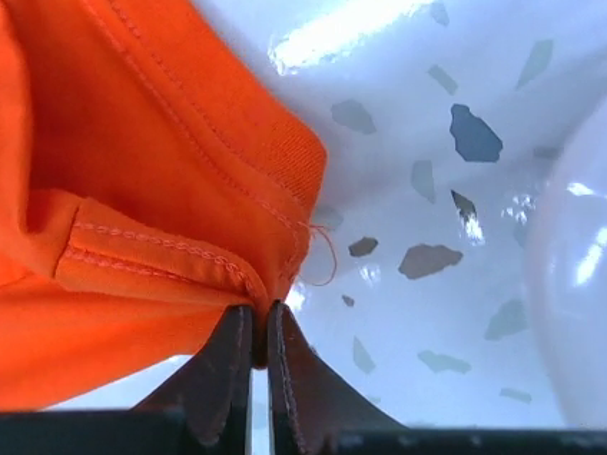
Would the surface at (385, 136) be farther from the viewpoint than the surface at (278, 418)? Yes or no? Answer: yes
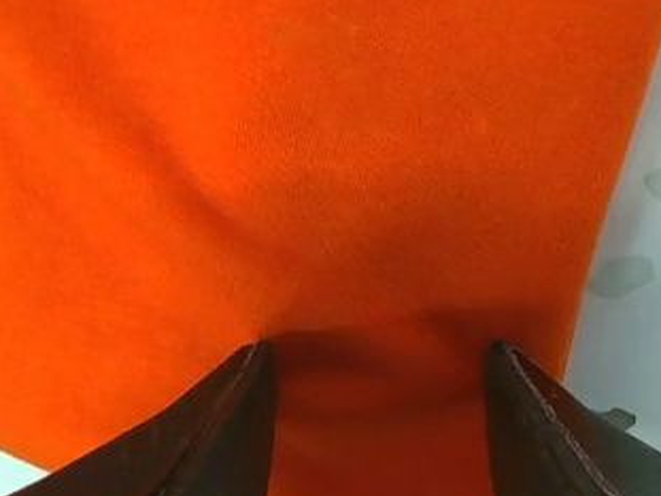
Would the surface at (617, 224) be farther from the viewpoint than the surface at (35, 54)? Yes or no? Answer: no
